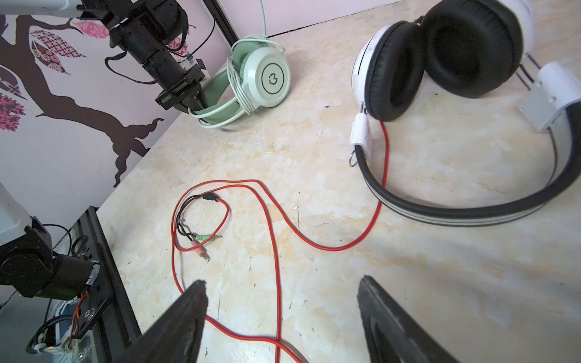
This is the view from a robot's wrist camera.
Distance from the claw tips to the mint-green headphones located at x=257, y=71 is estimated at 35.5 cm.
Distance from the claw tips to the white-and-black headset located at x=471, y=42 is estimated at 26.5 cm.
